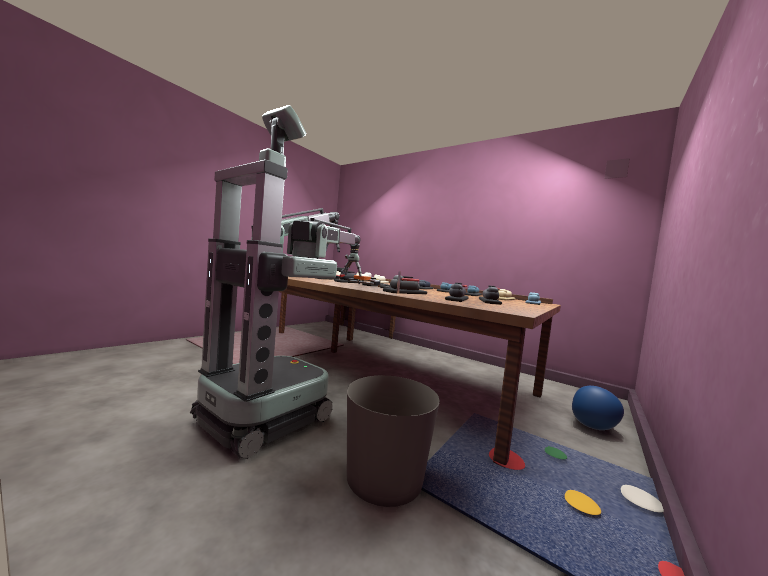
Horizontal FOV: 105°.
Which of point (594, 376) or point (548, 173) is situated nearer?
point (594, 376)

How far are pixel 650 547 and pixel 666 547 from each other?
0.06 m

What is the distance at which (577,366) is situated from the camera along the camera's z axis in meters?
2.59

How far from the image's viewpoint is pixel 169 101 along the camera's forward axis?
2.57 metres

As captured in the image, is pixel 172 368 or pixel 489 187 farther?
pixel 489 187

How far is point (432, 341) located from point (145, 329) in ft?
9.17

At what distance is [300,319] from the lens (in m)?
4.01

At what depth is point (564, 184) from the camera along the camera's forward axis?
2655 mm

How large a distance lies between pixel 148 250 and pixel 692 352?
365.5cm

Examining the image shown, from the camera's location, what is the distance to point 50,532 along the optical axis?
863mm

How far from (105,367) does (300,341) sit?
149.0 centimetres

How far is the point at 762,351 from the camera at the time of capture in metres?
0.74

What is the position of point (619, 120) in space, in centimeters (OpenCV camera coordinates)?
(194.9, -138.6, 242.9)

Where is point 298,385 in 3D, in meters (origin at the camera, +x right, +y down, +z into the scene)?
(-0.418, 0.476, 1.434)

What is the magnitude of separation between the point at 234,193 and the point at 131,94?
1.93m

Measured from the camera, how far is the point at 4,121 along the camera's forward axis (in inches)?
74.35

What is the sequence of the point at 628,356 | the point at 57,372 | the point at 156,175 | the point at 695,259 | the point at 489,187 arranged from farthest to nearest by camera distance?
the point at 489,187 → the point at 156,175 → the point at 628,356 → the point at 57,372 → the point at 695,259

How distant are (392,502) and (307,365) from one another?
865mm

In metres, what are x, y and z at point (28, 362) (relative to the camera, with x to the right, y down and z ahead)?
(-2.412, 0.505, 1.991)

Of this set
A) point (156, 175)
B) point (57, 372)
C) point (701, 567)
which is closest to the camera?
point (701, 567)

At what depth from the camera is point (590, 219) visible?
2.54 metres

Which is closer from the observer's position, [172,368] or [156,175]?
[172,368]

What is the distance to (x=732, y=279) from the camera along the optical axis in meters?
0.96
